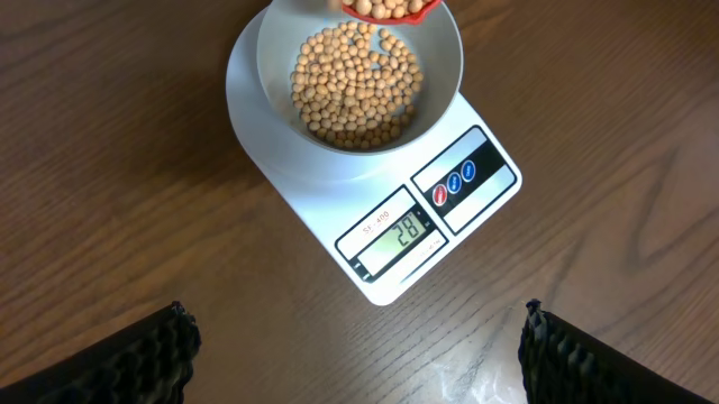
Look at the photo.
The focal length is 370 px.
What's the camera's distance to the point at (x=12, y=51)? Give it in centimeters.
27.7 cm

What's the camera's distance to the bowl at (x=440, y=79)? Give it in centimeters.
23.0 cm

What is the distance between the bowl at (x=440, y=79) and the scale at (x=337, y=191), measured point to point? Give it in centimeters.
10.1 cm

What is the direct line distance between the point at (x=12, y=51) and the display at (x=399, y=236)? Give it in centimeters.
32.6 cm

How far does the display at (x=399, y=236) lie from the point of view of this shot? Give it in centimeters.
26.6 cm

